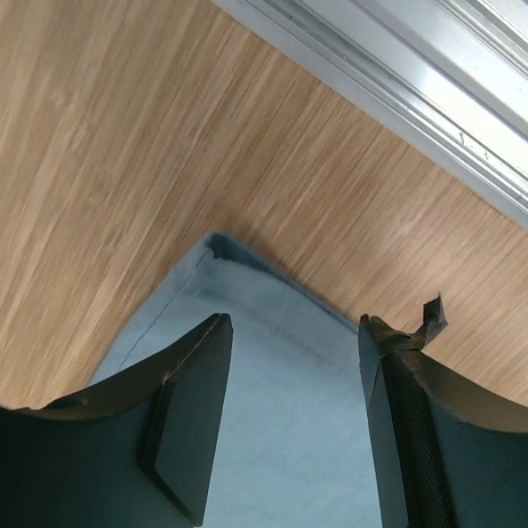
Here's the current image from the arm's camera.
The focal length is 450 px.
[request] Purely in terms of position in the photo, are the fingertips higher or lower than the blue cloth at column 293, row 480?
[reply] Higher.
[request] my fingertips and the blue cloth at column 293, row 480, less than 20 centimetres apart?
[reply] Yes.
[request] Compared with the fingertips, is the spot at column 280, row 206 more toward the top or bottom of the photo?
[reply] Top.
